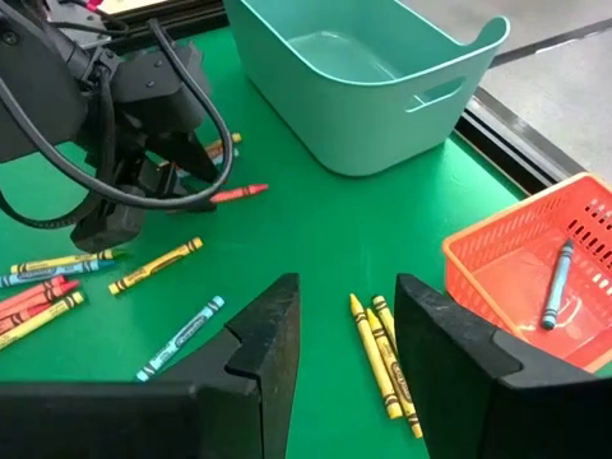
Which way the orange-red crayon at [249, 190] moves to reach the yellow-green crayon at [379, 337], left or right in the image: right.
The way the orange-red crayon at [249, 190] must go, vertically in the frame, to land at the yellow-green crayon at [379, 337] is down.
